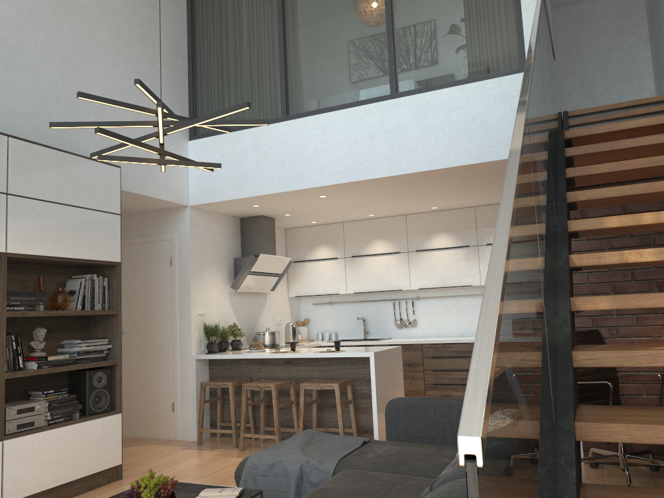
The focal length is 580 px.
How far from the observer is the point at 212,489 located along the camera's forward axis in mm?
2856

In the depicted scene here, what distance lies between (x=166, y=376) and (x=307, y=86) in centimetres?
329

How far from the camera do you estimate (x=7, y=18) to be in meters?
4.28

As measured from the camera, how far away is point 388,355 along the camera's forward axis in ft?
17.7

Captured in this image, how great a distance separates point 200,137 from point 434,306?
3.51 metres

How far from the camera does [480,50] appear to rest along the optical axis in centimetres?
494

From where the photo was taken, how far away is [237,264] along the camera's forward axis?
6.69 meters

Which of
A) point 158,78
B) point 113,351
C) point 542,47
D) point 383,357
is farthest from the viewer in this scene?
point 158,78

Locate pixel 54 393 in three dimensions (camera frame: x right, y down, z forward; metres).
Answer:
(-1.99, 1.04, 4.12)

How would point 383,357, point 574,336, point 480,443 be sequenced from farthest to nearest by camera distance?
point 383,357 > point 574,336 > point 480,443

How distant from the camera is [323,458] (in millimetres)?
3126

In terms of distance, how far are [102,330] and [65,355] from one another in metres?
0.50

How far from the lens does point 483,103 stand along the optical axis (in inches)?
191

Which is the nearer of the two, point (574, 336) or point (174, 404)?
point (574, 336)

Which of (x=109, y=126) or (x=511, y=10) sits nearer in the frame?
(x=109, y=126)

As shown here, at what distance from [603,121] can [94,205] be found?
4.56 metres

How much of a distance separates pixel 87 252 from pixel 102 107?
1474 mm

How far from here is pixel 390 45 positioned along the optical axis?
5.27m

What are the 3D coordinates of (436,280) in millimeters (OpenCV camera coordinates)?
(1266, 383, 6997)

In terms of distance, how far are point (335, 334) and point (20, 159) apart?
476cm

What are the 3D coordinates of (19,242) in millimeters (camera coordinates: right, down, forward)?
(-2080, -45, 3823)

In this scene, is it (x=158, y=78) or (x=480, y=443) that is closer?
(x=480, y=443)

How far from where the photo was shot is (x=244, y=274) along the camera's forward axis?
255 inches
